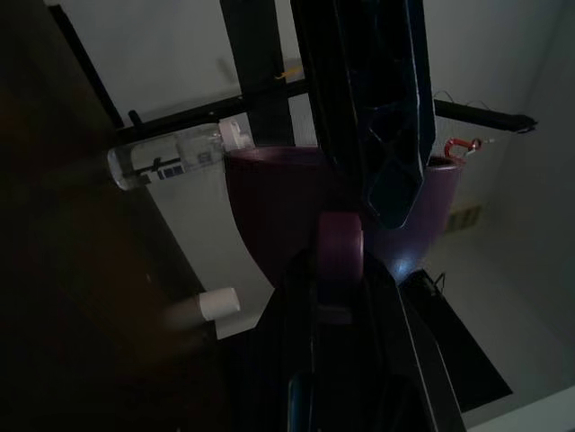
> Estimate depth: the spot at pixel 323,242.
It's roughly 9.1 cm from the lens.
> Find how much deeper the spot at pixel 428,220 is than the spot at pixel 360,247 in this image.
It's 2.7 cm deeper.
> Seen from the camera, which is farther off, the spot at pixel 290,348 or the spot at pixel 326,299?
The spot at pixel 326,299, by depth.
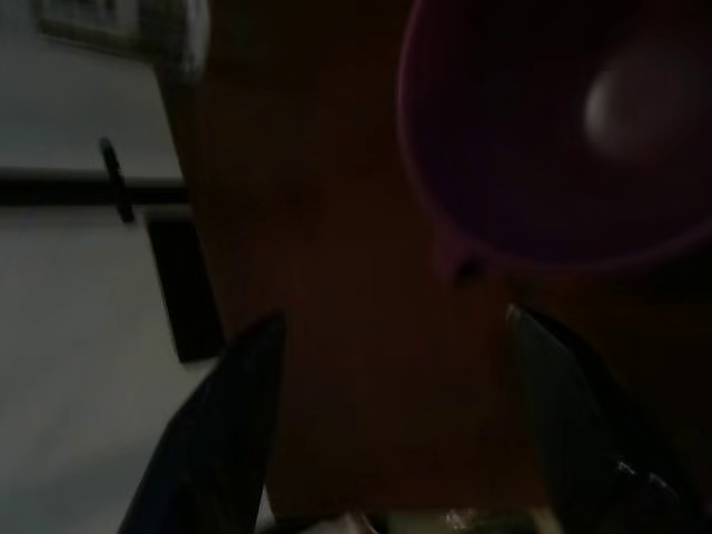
> Estimate depth: the spot at pixel 582,114.
It's roughly 16.0 cm from the lens.
> Seen from the camera, which is farther off, the spot at pixel 354,215 or the spot at pixel 205,82?
The spot at pixel 205,82, by depth.
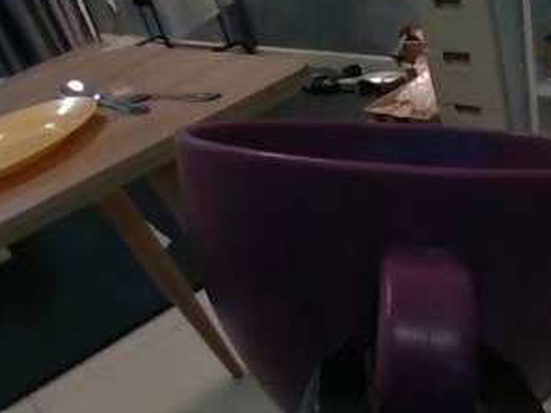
> Estimate depth: the purple cup at 417,263.
It's roughly 9.6 cm from the lens.
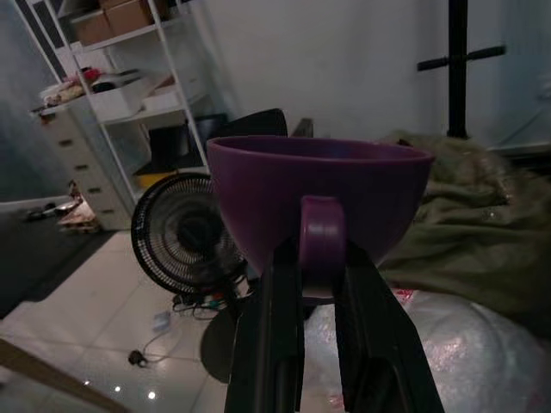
> Estimate depth: the purple cup at 319,203.
It's roughly 9.6 cm from the lens.
